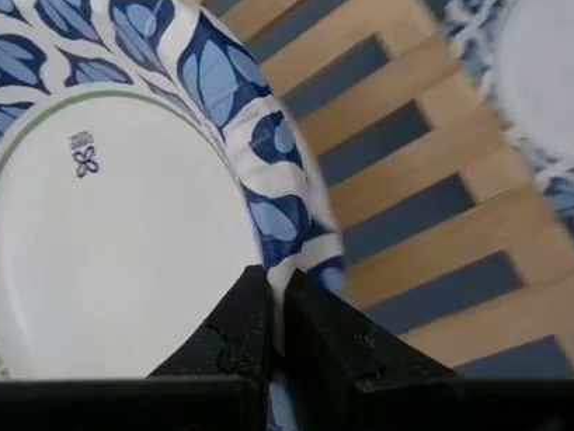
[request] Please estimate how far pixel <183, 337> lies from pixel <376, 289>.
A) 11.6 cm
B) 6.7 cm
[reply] B
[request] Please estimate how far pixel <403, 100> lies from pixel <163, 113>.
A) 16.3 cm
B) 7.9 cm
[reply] B
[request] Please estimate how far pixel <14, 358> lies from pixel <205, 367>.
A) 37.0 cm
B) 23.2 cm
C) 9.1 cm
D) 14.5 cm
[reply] D
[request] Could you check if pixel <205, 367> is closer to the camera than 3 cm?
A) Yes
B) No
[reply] B
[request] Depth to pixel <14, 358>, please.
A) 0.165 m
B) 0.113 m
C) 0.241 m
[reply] A
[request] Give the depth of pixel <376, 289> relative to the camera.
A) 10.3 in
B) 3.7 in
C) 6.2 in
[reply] C
